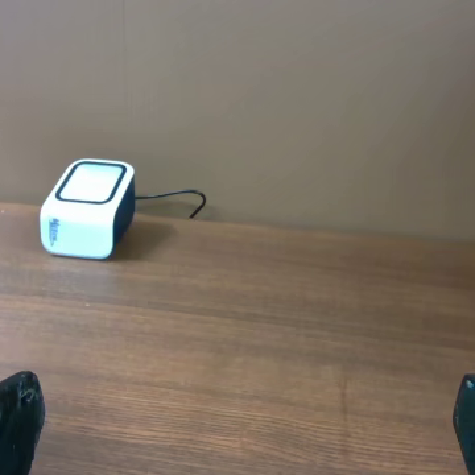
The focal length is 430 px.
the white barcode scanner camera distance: 49.3 centimetres
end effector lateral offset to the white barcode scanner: left: 18.9 centimetres
